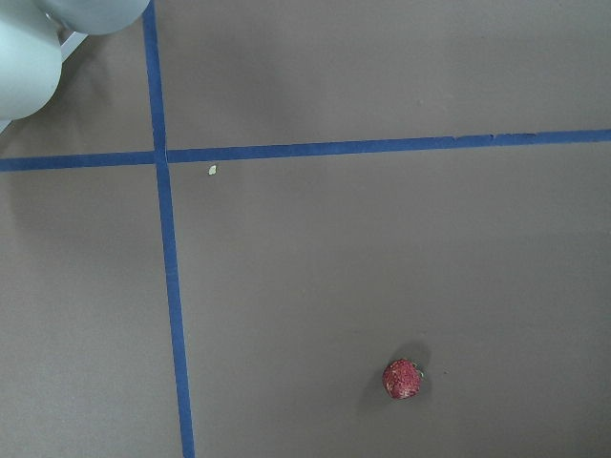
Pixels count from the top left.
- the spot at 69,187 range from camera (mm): 342
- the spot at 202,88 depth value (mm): 340
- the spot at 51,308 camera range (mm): 352
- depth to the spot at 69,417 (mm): 364
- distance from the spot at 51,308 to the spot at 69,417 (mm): 93
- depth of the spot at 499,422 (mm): 390
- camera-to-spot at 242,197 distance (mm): 352
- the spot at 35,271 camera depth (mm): 348
